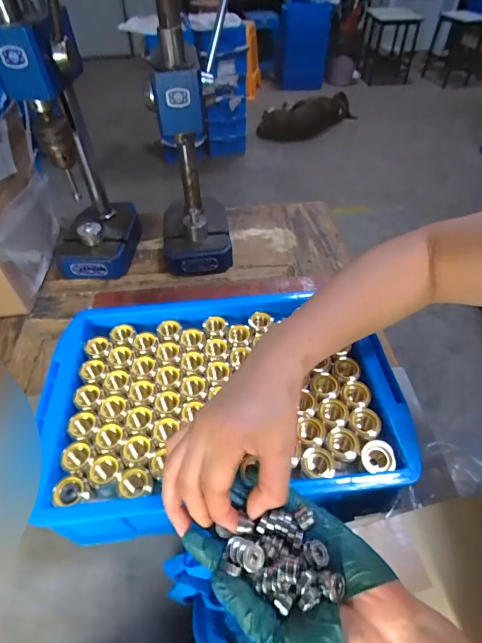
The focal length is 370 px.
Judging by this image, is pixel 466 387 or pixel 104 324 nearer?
pixel 104 324

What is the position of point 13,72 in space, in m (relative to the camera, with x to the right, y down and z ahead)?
(-0.285, -0.312, 0.469)

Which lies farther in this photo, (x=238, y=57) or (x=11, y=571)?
(x=238, y=57)

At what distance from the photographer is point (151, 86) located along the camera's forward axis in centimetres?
50.1

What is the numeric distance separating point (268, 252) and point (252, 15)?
2.335 meters

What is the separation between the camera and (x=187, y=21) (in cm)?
158.6

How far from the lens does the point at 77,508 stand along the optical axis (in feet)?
1.023

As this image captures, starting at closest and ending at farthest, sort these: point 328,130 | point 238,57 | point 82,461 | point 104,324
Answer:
1. point 82,461
2. point 104,324
3. point 238,57
4. point 328,130

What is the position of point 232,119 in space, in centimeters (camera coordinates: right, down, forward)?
(-4.7, -107.1, 198.1)

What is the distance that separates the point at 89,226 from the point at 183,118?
0.851 ft

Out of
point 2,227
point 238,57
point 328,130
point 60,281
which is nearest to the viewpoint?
point 2,227

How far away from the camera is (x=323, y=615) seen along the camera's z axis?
0.225 metres

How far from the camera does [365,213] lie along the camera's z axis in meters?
1.774

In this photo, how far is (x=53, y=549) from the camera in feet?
1.237

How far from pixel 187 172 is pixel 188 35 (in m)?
1.408

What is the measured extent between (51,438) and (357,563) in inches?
11.25

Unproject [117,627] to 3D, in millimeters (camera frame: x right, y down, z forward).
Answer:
(-112, 279, 340)

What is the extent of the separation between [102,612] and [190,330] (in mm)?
288

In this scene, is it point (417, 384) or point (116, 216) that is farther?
point (417, 384)

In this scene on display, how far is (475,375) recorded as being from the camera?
1.174m

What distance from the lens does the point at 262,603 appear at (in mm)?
239

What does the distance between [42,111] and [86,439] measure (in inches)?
17.58

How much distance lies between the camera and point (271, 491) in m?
0.252
